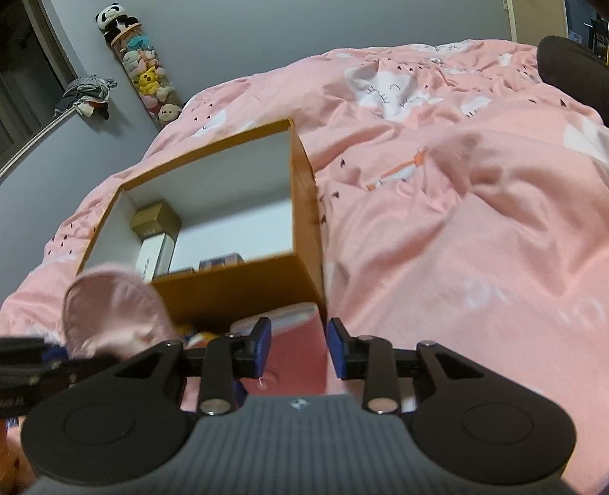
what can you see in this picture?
there's a pink patterned bedspread, an open box with a few small items in it, a pink container, a holder full of plush toys, some cloth on a ledge and a black gripper.
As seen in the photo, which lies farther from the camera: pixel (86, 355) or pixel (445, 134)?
Pixel (445, 134)
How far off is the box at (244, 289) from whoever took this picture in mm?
234 mm
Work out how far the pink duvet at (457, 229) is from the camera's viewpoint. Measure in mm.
165 mm
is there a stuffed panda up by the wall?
yes, a panda plush sits at the top of the holder in the corner.
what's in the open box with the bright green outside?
its outside is orangey brown, not green, and it holds a few small boxy items
